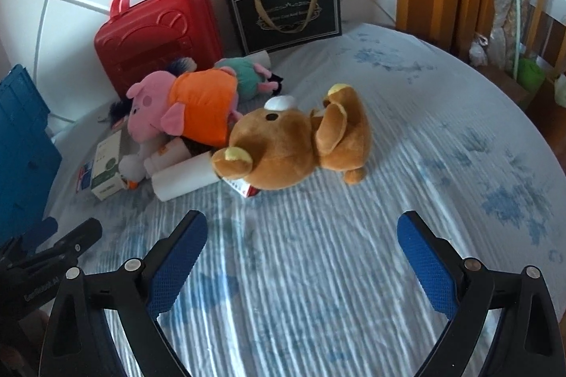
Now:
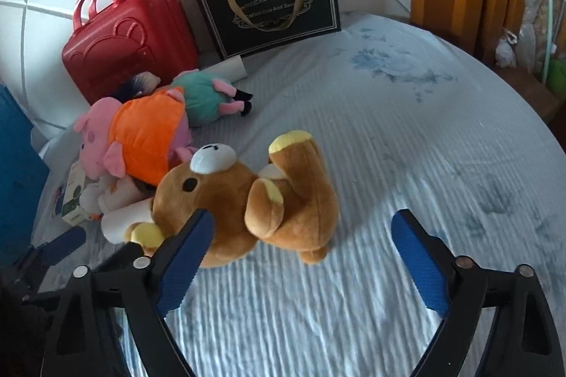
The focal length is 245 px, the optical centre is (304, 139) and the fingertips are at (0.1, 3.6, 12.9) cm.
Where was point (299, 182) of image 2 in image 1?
[351, 112]
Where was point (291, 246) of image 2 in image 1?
[341, 165]
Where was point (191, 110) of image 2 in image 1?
[239, 85]
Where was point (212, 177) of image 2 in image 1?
[289, 111]
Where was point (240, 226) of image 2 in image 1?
[310, 145]
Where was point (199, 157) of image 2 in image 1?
[274, 100]
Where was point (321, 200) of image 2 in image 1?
[365, 124]
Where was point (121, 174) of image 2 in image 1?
[180, 132]
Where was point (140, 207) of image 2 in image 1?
[198, 159]
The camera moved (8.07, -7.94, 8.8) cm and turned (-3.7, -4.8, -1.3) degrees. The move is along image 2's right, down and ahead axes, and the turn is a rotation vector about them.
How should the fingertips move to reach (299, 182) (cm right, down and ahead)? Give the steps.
Match in image 1: (351, 112)
Lens distortion: small
With the camera's turn undone = (351, 112) rotated by (3.7, 4.8, 1.3) degrees = (374, 96)
Shift in y = 96 - 182 = -86 px
Pixels from centre = 96 - 139 = -43 px
Depth = (focal length * move down - pixels from centre * move ahead) / shift = (245 * (-7.94) - (-43) * 8.8) / (-86) = (-1945.3 - (-378.4)) / (-86) = -1566.9 / (-86) = 18.2 cm
Right of the camera = (x - centre x) * depth / focal length = (299 - 304) * 18.2 / 245 = -0.4 cm
Down from the camera = (y - centre y) * depth / focal length = (182 - 139) * 18.2 / 245 = 3.2 cm
Offset = (right, down, depth) - fingertips = (-0.4, 3.2, 18.2) - (0.1, 3.6, 12.9) = (-0.5, -0.4, 5.3) cm
Is that point where the fingertips would close? no
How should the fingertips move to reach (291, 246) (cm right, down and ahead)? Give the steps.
Match in image 1: (341, 165)
Lens distortion: too large to triangulate
Depth: about 19.0 cm
Right of the camera: about -1.1 cm
Down from the camera: about 9.0 cm
Offset = (right, down, depth) - fingertips = (-1.1, 9.0, 19.0) - (0.1, 3.6, 12.9) = (-1.2, 5.4, 6.1) cm
Is that point where the fingertips would close? no
